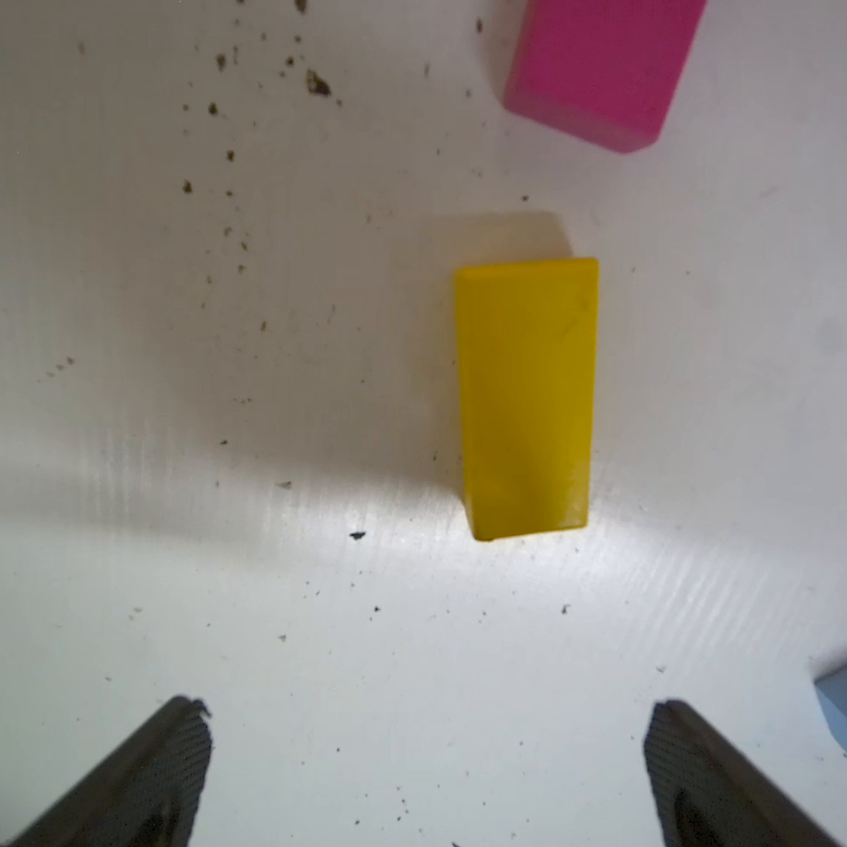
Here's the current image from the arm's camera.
**From the wrist cam's point of view, where is the pink block at 603,53 relative to the gripper's aim, horizontally and vertically in mm? Just the number. Count right and up as positive.**
30, 106

**you're the gripper. is the yellow block at 529,304 less than 50 millimetres from your fingertips?**
No.

**fingertips to the pink block at 603,53, forward component along the tool axis only in mm? Just the number.**
42

